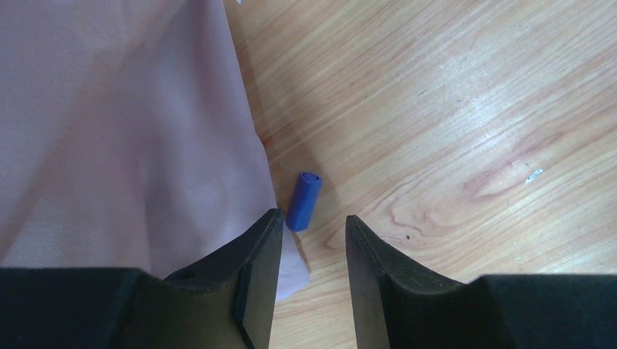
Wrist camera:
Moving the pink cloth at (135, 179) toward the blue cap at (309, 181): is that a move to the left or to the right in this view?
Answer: Right.
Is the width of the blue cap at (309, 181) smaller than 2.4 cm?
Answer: Yep.
